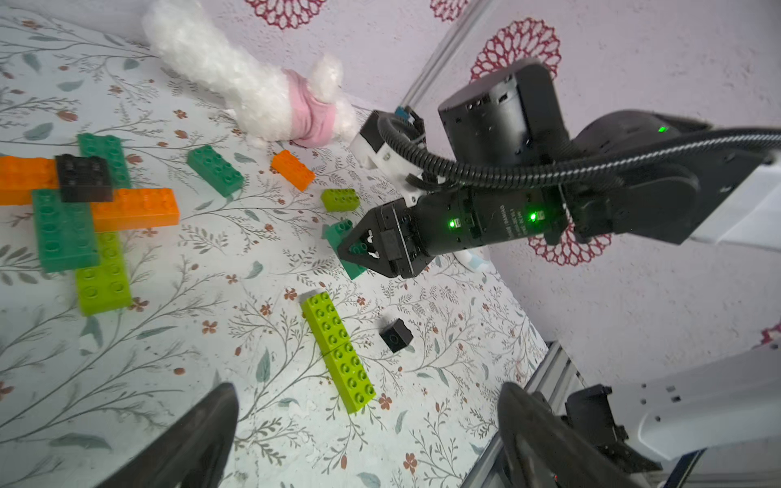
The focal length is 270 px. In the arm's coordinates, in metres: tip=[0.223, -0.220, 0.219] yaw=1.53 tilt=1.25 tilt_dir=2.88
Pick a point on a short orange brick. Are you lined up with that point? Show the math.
Short orange brick: at (293, 169)
Spot straight below the gripper: (228, 453)
Error right in the image ≈ -0.018 m (as if seen from straight overhead; perspective puts the point's pixel right of the landing spot)
Error up in the image ≈ 0.340 m
Image right, in the arm's axes = (cos(yaw), sin(yaw)) = (cos(1.53), sin(1.53)) = (0.041, 0.999)
Image up, in the arm's axes = (-sin(yaw), cos(yaw)) = (-0.999, 0.041)
Move = error right · image right + error up · image up = -0.018 · (0.041, 0.999) + 0.340 · (-0.999, 0.041) = (-0.340, -0.004) m
New position = tip + move = (0.223, -0.220) + (-0.340, -0.004) = (-0.117, -0.224) m
Distance to move = √((-0.340)² + (-0.004)²) = 0.340 m
Lined up (within 0.02 m)? 0.340 ≥ 0.02, so no
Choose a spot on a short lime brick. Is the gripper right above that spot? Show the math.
Short lime brick: at (339, 199)
Spot straight below the gripper: (228, 453)
Error right in the image ≈ 0.066 m
Error up in the image ≈ 0.324 m
Image right, in the arm's axes = (cos(yaw), sin(yaw)) = (cos(1.53), sin(1.53)) = (0.041, 0.999)
Image up, in the arm's axes = (-sin(yaw), cos(yaw)) = (-0.999, 0.041)
Move = error right · image right + error up · image up = 0.066 · (0.041, 0.999) + 0.324 · (-0.999, 0.041) = (-0.321, 0.079) m
New position = tip + move = (0.223, -0.220) + (-0.321, 0.079) = (-0.098, -0.141) m
Distance to move = √((-0.321)² + 0.079²) = 0.331 m
Lined up (within 0.02 m)? 0.331 ≥ 0.02, so no
